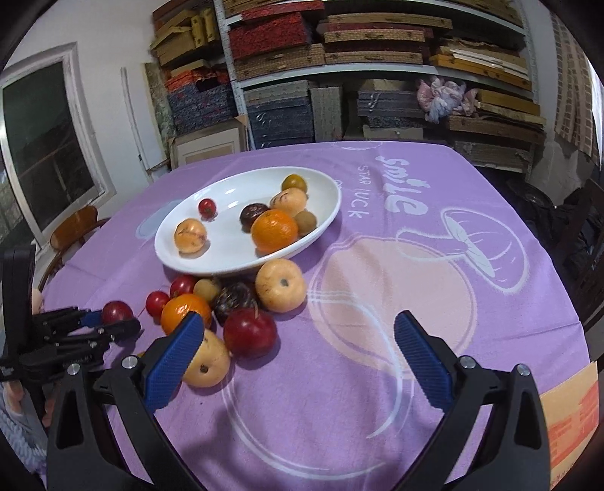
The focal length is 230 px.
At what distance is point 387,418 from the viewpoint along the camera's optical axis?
0.113 m

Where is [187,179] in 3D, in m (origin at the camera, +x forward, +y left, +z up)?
(0.591, 0.318, 0.200)

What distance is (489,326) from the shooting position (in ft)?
0.464

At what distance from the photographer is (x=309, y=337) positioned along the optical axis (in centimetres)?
17.6

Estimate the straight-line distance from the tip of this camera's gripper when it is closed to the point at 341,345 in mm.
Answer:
61

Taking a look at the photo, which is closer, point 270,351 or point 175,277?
point 270,351

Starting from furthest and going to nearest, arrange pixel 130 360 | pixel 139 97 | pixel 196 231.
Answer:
pixel 139 97
pixel 196 231
pixel 130 360

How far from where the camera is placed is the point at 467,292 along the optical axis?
17.4cm

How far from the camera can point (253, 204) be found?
0.971ft

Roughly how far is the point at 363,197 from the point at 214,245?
0.731ft

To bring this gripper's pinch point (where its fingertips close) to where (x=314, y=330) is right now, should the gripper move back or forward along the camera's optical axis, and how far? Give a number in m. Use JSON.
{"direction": "forward", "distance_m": 0.051}

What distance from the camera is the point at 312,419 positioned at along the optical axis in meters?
0.123

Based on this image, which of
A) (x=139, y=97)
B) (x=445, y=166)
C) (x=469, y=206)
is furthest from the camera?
(x=139, y=97)

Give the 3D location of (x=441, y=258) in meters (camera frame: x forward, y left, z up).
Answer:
(0.214, -0.152, -0.011)

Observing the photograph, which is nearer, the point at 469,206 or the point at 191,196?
the point at 469,206

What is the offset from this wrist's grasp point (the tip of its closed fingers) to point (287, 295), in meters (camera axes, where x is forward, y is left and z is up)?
(0.055, 0.010, -0.001)

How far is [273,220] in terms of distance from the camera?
22.8 cm

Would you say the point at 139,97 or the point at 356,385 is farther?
the point at 139,97

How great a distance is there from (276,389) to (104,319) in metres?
0.194

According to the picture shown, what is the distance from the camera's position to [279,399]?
13.8 cm

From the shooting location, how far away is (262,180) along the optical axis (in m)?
0.390

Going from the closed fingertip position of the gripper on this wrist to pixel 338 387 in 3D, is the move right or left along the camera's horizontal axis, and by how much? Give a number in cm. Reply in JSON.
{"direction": "right", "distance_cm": 2.7}

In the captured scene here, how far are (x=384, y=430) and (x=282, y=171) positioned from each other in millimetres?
378

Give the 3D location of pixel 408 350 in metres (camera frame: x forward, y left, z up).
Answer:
(0.088, -0.049, -0.045)

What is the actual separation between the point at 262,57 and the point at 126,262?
50.21 inches

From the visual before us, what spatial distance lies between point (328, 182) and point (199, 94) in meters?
1.535

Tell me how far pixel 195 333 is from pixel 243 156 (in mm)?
643
